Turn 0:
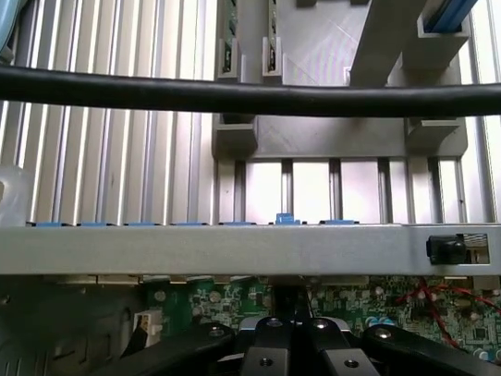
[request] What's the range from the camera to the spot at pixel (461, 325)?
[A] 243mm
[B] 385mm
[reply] A
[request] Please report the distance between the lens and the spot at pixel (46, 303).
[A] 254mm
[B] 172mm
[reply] B
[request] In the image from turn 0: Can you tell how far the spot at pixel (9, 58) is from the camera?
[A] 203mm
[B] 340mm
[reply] B
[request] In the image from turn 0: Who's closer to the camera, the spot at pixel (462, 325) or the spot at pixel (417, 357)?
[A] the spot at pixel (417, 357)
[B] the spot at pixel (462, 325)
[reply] A
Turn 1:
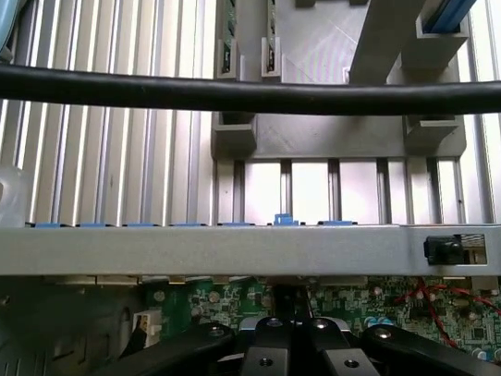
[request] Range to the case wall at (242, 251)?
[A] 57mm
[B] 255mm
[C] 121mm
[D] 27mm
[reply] C
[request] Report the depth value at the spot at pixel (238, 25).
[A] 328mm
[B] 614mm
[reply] A
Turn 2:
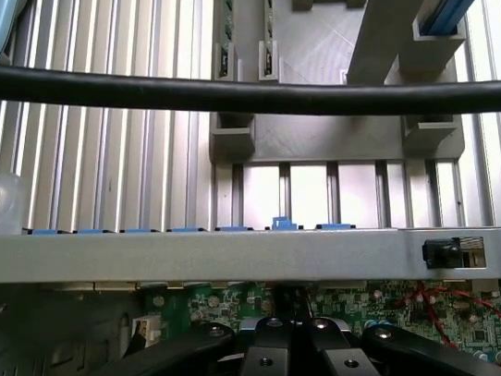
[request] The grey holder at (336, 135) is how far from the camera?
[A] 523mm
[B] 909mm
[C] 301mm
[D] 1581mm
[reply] C
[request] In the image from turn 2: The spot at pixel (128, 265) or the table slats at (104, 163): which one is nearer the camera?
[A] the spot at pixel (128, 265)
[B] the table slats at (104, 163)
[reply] A
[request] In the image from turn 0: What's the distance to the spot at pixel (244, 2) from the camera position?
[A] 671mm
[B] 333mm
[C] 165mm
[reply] B
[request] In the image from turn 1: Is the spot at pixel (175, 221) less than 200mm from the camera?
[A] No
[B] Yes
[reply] A
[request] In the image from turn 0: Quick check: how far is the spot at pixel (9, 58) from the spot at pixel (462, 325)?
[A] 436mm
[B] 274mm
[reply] A
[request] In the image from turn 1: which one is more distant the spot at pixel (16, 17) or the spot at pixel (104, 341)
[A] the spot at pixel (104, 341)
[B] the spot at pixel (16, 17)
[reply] B
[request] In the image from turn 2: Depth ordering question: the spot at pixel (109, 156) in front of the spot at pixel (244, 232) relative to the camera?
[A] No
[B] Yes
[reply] A
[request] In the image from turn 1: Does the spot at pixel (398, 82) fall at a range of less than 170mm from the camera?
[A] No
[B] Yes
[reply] A
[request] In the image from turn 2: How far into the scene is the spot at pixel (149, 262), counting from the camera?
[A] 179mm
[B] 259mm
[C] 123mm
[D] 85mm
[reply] C
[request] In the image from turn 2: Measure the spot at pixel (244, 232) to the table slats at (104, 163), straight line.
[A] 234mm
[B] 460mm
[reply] A
